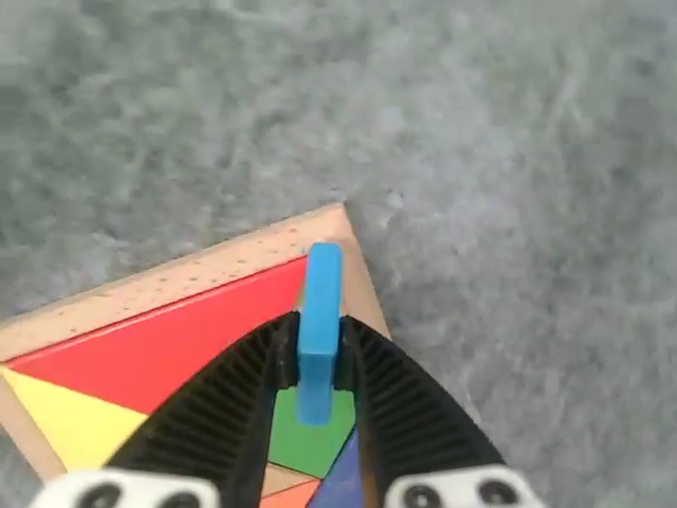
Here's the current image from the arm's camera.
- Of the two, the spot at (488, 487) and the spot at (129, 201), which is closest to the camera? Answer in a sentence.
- The closer one is the spot at (488, 487).
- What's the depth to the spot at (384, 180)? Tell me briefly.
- Estimated at 5.6 inches.
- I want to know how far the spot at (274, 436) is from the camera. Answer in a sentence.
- The depth is 6.3 inches.
